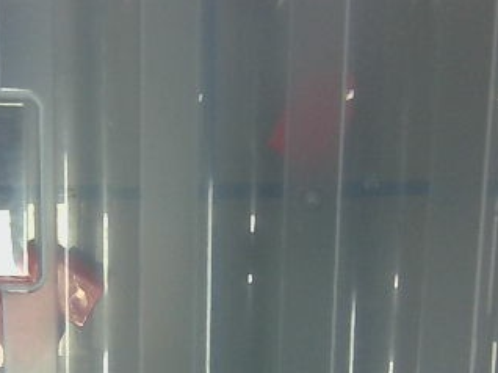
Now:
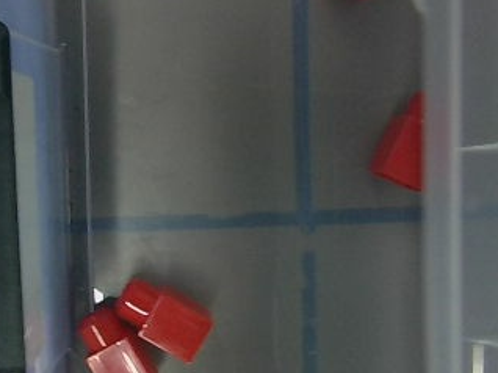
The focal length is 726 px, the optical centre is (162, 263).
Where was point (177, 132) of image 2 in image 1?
[80, 104]
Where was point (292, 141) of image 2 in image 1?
[191, 116]
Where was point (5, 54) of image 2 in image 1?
out of view
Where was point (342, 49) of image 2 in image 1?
[240, 27]
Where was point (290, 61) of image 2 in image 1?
[190, 38]
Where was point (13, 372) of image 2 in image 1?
out of view
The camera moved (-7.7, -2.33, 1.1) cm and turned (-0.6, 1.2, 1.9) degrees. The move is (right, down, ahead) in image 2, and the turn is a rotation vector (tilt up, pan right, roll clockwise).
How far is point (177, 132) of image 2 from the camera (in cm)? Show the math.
Same point in image 1: (80, 104)
Lens distortion: small
With the camera's turn undone = (80, 104) rotated by (0.6, -1.2, -1.9) degrees = (59, 99)
Shift in x = 59 - 177 = -118 px
Pixels from centre = 59 - 162 = -103 px
Depth = (focal length * move right - pixels from centre * move ahead) / shift = (726 * (-7.7) - (-103) * 1.1) / (-118) = (-5590.2 - (-113.3)) / (-118) = -5476.9 / (-118) = 46.4 cm
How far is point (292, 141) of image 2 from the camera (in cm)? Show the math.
Same point in image 1: (191, 116)
Lens distortion: small
With the camera's turn undone = (191, 116) rotated by (0.6, -1.2, -1.9) degrees = (171, 108)
Shift in x = 171 - 292 = -121 px
Pixels from centre = 171 - 162 = 9 px
Depth = (focal length * move right - pixels from centre * move ahead) / shift = (726 * (-7.7) - 9 * 1.1) / (-121) = (-5590.2 - 9.9) / (-121) = -5600.1 / (-121) = 46.3 cm
